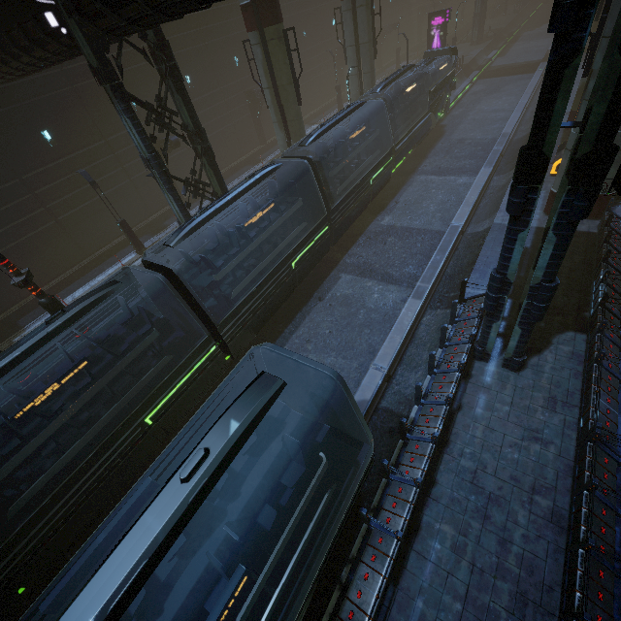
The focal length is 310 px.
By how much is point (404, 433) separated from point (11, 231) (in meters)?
24.9

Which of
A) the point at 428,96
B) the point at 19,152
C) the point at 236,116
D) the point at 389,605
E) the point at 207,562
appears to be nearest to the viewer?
the point at 207,562

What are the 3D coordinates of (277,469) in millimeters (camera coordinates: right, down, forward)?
(-621, 2942, 5758)

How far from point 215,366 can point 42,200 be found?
18.4 meters

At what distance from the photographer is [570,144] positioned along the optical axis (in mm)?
12703

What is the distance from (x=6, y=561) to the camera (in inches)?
299

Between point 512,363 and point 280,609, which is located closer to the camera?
point 280,609

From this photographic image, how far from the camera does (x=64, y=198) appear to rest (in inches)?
822

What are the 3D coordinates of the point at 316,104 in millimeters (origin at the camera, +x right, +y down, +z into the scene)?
(807, -26376, 39719)

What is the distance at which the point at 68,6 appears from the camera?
877 cm

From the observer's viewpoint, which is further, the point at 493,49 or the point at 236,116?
the point at 493,49

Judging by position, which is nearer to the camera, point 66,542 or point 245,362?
point 66,542

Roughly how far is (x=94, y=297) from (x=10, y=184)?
55.7 ft

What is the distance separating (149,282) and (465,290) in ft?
36.9

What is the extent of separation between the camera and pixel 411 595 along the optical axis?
269 inches

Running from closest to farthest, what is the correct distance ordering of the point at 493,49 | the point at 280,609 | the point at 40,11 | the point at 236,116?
1. the point at 280,609
2. the point at 40,11
3. the point at 236,116
4. the point at 493,49

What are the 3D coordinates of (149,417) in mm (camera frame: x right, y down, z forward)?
(-5156, 3442, 9969)

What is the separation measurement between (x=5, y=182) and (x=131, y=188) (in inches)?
286

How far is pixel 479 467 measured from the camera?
8.23 m

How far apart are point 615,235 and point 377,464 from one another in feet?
42.4

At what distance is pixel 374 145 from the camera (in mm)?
20094

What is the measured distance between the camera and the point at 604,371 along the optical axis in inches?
341

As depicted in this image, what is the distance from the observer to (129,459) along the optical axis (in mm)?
9781
